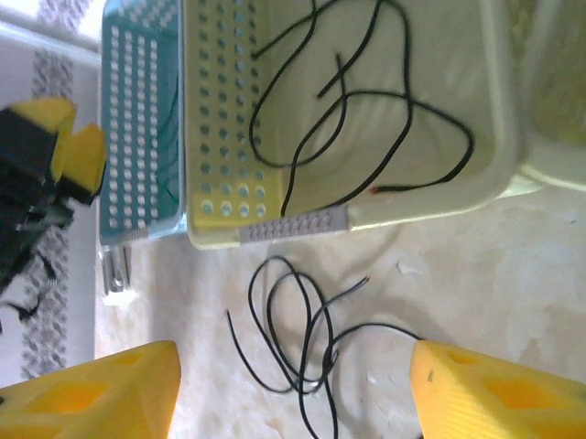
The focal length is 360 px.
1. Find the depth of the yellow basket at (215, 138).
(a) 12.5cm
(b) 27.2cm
b
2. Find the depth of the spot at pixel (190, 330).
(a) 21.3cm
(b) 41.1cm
b
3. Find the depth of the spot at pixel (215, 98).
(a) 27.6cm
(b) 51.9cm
a
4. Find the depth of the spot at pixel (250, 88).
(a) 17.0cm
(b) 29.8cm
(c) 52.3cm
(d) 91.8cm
b
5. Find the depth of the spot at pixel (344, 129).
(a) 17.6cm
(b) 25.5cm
b
